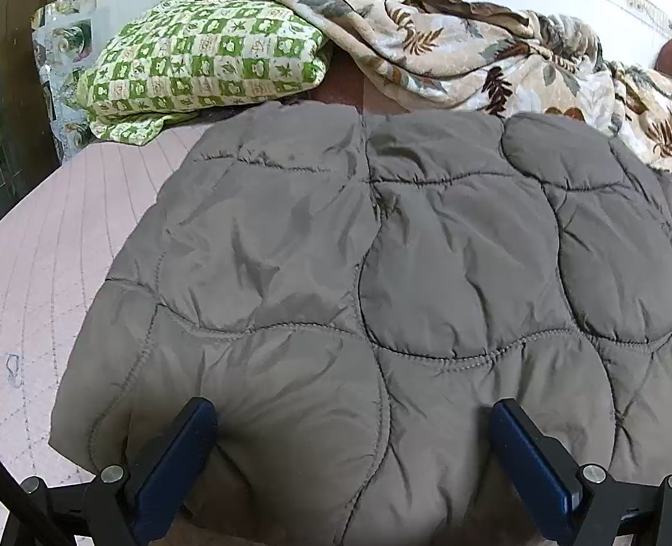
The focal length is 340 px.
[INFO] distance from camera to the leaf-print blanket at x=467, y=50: 48.4 cm
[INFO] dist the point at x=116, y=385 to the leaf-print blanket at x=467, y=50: 66.2 cm
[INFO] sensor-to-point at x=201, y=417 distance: 9.3 cm
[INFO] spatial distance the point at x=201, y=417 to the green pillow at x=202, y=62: 55.9 cm
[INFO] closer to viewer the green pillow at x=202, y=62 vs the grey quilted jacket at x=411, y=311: the grey quilted jacket
